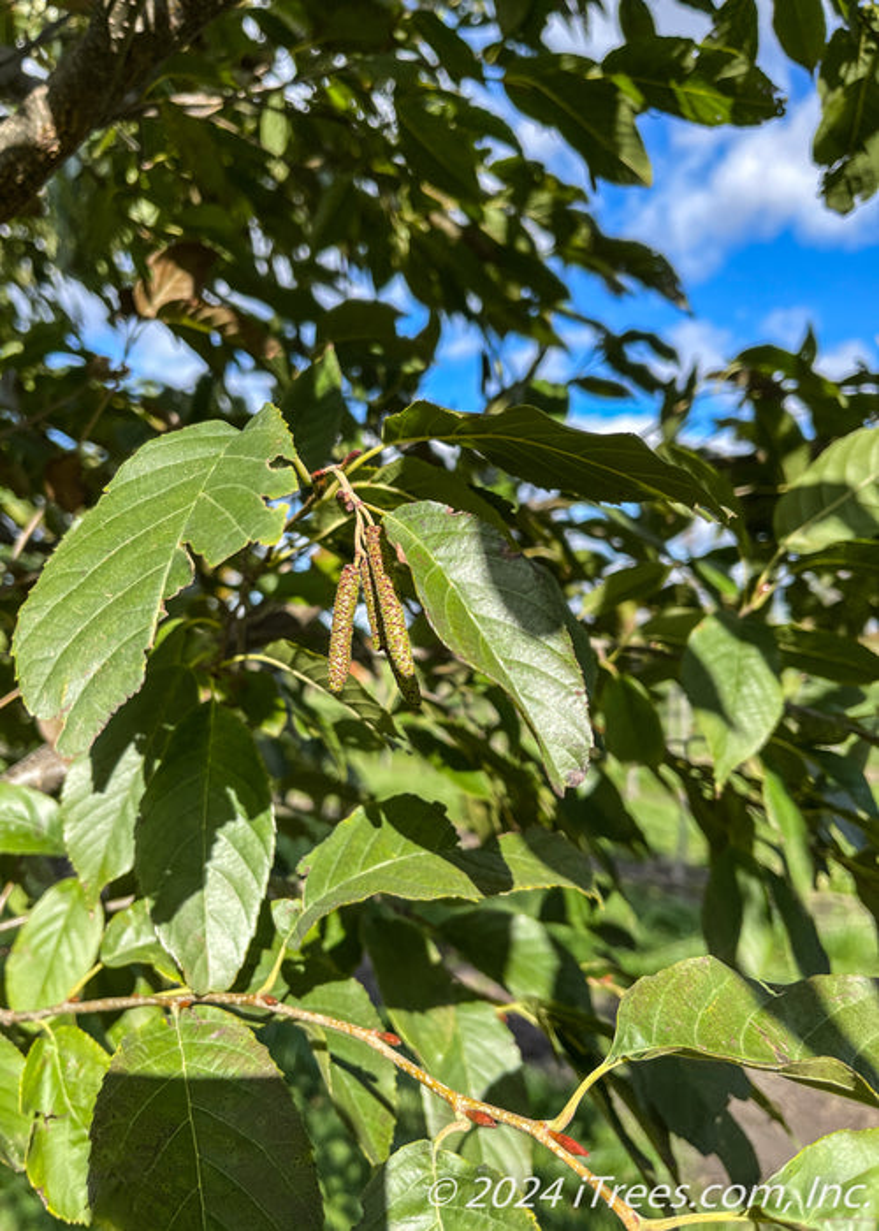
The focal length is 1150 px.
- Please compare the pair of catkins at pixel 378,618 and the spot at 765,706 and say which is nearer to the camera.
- The pair of catkins at pixel 378,618
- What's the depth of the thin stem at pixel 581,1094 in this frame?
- 232 mm
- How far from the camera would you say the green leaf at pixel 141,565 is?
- 213 mm
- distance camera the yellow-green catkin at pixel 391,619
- 237 mm
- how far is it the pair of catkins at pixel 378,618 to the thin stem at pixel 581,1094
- 105 mm
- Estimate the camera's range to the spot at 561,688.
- 219 mm
